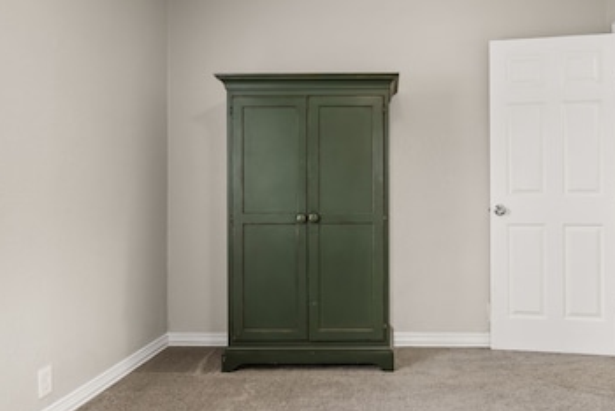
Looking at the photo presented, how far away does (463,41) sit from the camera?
12.2ft

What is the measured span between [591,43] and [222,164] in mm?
2590

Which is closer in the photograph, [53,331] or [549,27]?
[53,331]

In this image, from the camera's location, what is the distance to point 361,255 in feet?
10.9

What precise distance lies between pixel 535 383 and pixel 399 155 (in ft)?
5.55

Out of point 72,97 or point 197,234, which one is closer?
point 72,97

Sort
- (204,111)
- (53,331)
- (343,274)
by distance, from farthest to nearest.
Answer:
(204,111) → (343,274) → (53,331)

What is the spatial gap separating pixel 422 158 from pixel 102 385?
2.34 metres

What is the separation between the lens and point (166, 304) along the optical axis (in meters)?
4.06

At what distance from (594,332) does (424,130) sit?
5.68 feet

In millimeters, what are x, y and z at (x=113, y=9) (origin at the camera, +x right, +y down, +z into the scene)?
(-1066, -1103, 3283)

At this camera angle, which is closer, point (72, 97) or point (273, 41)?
point (72, 97)

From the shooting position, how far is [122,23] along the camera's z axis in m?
3.38

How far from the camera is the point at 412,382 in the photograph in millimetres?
3095

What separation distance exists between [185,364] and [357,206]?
1451 mm

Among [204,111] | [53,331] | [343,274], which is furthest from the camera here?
[204,111]

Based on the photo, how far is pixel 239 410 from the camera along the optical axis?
2.82 m

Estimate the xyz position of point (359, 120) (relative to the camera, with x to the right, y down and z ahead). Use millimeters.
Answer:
(318, -507, 3287)

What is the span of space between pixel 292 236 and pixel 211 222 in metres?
0.85

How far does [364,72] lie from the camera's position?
341 centimetres

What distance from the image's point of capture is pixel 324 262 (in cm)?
336

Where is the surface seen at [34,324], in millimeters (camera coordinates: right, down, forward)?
(-1165, 512, 2638)

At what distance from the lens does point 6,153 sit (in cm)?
246
